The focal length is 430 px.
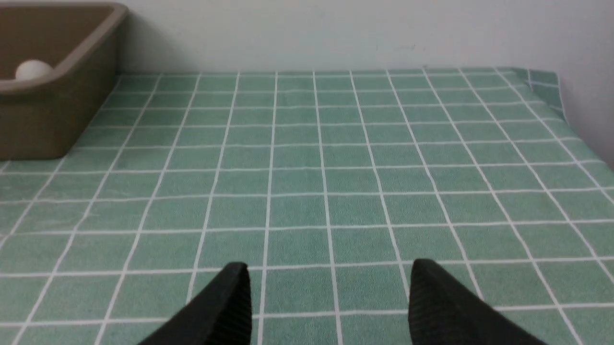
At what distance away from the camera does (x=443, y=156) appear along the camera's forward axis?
1.318 ft

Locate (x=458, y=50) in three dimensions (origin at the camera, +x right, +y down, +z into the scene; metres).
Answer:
(0.185, -0.170, 0.568)

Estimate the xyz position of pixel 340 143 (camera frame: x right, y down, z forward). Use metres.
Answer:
(0.023, -0.036, 0.422)

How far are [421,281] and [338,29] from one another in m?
0.485

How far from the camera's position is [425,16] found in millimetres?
538

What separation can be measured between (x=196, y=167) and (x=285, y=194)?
0.093 m

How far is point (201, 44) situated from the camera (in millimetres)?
542

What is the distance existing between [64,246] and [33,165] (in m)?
0.128

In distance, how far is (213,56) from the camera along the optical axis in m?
0.553

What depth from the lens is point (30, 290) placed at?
28.6 centimetres

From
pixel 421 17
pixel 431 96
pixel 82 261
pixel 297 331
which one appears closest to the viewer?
pixel 297 331

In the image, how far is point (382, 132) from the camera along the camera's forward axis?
0.437m

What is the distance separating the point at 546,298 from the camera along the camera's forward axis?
0.274 m

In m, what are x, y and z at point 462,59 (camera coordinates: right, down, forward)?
(0.193, -0.160, 0.576)

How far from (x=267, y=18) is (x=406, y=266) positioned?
365 millimetres

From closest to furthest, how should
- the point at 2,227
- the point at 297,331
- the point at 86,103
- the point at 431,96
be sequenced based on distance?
the point at 297,331, the point at 2,227, the point at 86,103, the point at 431,96

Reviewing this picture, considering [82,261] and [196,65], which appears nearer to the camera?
[82,261]

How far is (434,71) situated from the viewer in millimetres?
553

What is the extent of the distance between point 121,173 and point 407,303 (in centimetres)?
27.1

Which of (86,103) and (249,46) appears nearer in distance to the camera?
(86,103)

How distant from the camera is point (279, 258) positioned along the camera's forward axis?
304mm

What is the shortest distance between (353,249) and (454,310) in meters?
0.223

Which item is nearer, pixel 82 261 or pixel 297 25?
pixel 82 261
